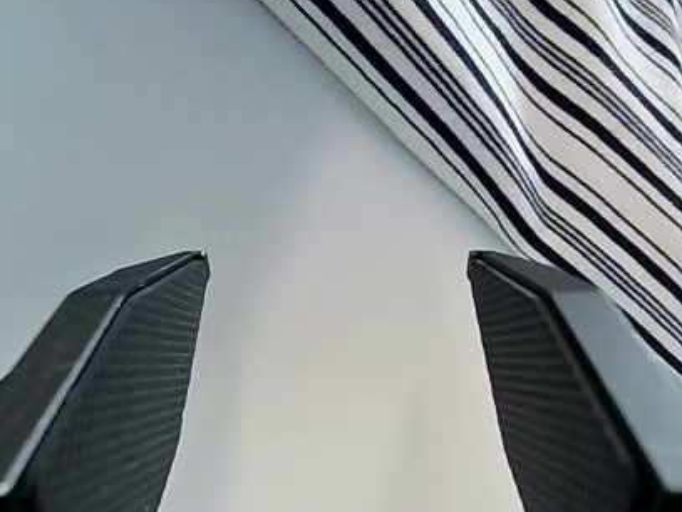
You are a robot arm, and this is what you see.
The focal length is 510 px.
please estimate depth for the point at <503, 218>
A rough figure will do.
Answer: About 0.16 m
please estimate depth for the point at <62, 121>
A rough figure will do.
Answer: About 0.12 m
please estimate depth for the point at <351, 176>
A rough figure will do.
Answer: About 0.14 m
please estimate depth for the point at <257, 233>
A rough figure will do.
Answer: About 0.14 m
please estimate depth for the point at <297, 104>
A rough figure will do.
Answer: About 0.14 m
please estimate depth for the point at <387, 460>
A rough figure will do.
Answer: About 0.16 m
